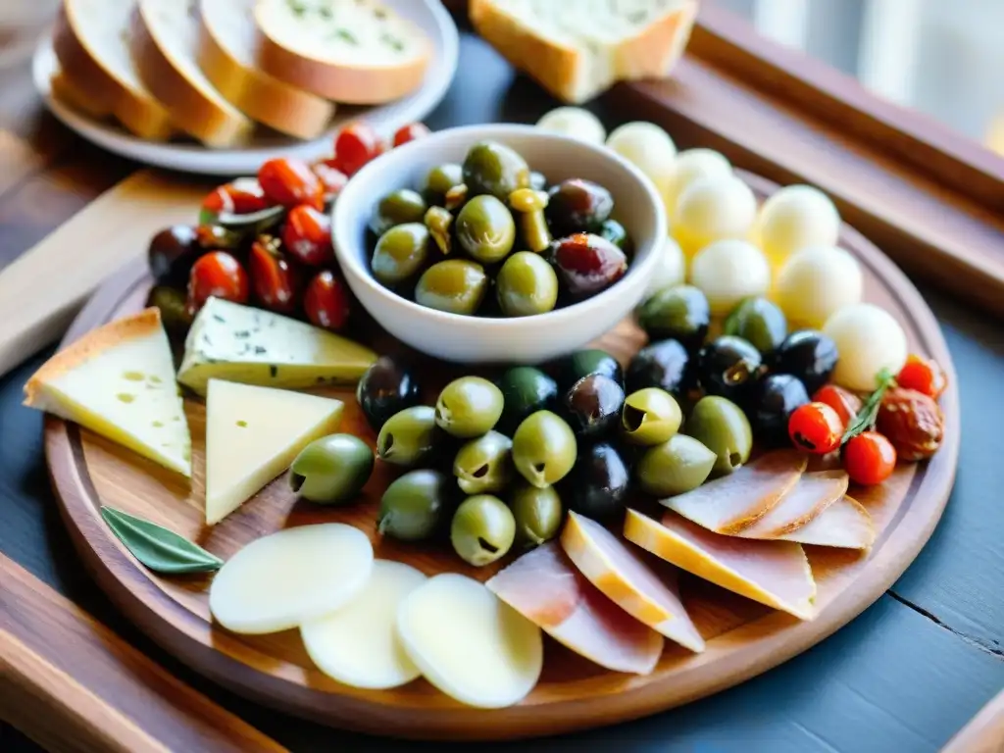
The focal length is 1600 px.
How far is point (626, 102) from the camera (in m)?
0.755
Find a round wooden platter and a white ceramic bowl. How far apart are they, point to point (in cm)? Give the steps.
Round wooden platter: pixel (566, 674), depth ≈ 50.1 cm
White ceramic bowl: pixel (498, 329), depth ≈ 55.5 cm
Difference across the image ≈ 11.2 cm
Depth difference = 55.5 − 50.1 = 5.4 cm
Total distance = √(difference across the image² + depth difference²) = √(11.2² + 5.4²) = 12.4 cm
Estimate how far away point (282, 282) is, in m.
0.606
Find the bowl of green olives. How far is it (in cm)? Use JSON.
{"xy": [498, 242], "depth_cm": 56.4}
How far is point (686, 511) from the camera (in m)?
0.531
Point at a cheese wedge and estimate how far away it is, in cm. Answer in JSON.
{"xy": [266, 350], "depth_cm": 59.1}
